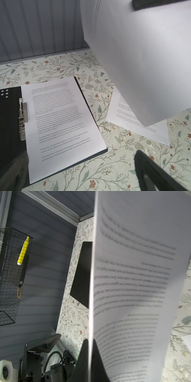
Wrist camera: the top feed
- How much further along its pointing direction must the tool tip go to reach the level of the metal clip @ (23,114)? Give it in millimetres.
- approx. 212 mm
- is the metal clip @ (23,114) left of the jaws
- yes
